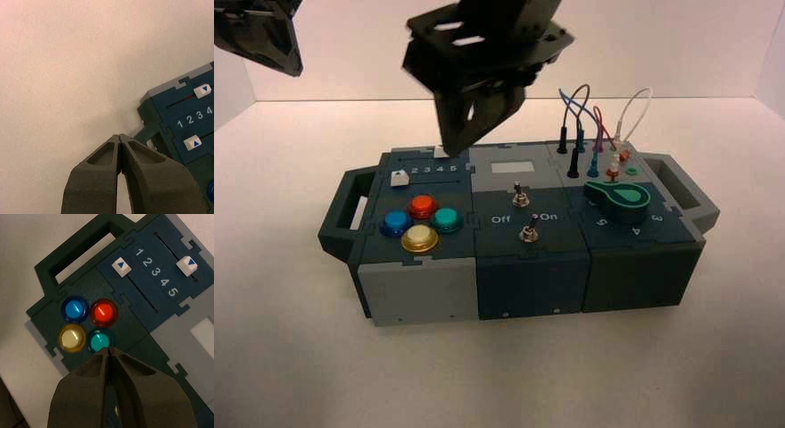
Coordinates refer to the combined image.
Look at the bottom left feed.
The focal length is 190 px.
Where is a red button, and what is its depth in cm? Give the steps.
Position in the image: (104, 313)
Endpoints: (89, 313), (118, 313)
Apparent size = 118 - 89 = 29 px
Real size ~ 3.2 cm
Distance from the camera = focal length * real size / apparent size = 190 * 3.2 / 29 = 21.0 cm
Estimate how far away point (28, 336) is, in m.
0.318
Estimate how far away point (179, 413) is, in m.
0.069
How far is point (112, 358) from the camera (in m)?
0.120
